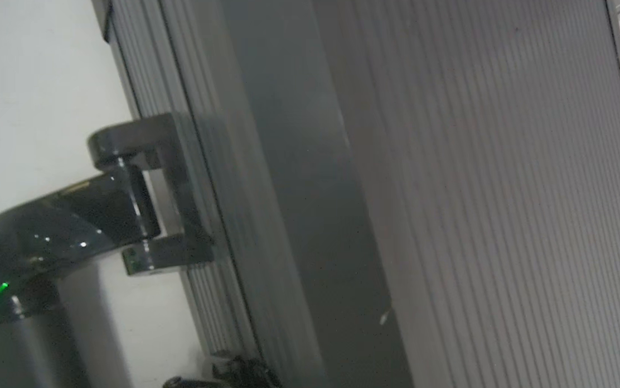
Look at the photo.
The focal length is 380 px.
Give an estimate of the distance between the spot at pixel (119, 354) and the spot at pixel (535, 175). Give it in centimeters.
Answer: distance from the spot at pixel (119, 354) to the spot at pixel (535, 175) is roughly 14.5 cm
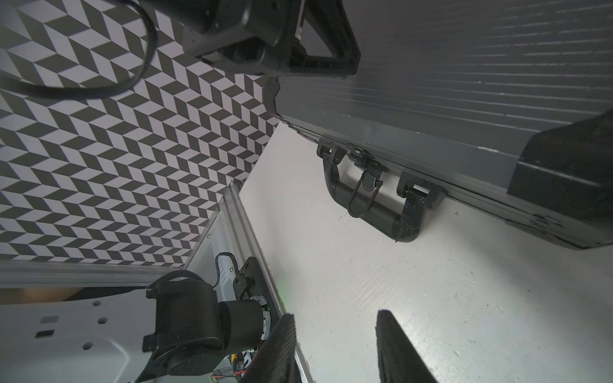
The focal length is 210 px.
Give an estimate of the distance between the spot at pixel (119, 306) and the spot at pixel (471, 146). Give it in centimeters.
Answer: distance from the spot at pixel (119, 306) to the spot at pixel (471, 146) is roughly 30.0 cm
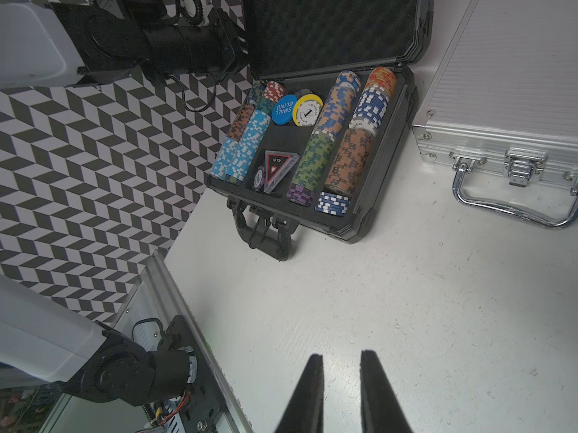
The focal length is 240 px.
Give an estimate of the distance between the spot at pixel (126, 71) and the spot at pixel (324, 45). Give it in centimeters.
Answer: distance from the spot at pixel (126, 71) to the spot at pixel (324, 45) is roughly 24.5 cm
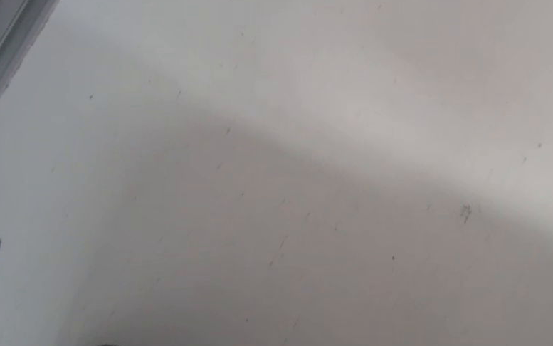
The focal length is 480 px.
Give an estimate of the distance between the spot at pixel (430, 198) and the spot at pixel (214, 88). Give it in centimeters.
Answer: distance from the spot at pixel (430, 198) to the spot at pixel (214, 88) is roughly 9.4 cm
